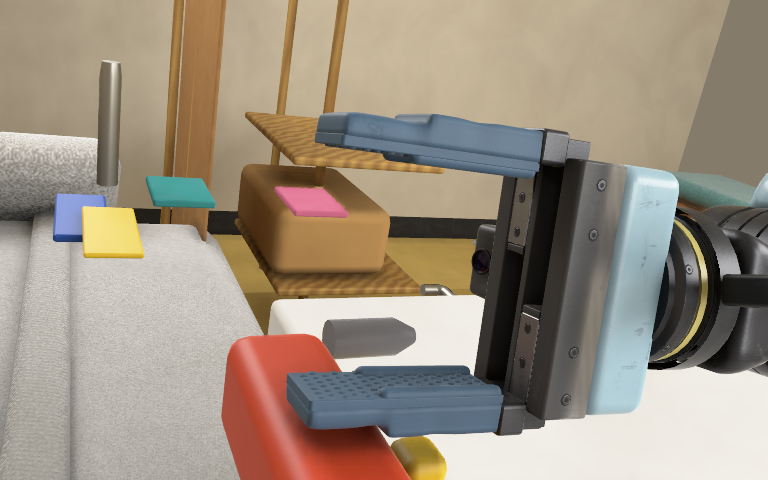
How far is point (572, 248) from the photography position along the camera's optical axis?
0.242 metres

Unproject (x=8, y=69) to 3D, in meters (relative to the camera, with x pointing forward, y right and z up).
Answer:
(2.713, -1.478, 0.671)

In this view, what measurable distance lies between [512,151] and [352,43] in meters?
3.111

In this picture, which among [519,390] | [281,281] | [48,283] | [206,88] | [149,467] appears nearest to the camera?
[519,390]

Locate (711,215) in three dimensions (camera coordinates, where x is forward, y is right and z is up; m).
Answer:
(0.340, 0.162, 0.012)

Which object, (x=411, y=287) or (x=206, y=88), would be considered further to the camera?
(x=411, y=287)

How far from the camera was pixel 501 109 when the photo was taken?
11.990ft

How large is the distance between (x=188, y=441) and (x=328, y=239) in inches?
43.14

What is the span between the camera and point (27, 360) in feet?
3.807

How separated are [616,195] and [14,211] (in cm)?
188.4

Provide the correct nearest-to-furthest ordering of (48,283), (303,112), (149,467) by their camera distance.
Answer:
(149,467) → (48,283) → (303,112)

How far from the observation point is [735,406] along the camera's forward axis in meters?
0.554

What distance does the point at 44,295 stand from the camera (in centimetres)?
138.5

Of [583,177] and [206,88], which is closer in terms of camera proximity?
[583,177]

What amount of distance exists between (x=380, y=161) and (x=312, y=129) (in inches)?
15.78

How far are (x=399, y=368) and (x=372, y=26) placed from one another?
3.140m

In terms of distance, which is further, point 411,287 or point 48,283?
point 411,287

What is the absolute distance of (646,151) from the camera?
415.5cm

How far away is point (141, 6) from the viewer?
2.815 meters

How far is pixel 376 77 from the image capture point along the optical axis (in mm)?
3319

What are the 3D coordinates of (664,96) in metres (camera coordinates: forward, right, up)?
(4.055, 1.650, 0.844)

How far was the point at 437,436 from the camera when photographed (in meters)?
0.448

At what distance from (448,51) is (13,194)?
2247mm
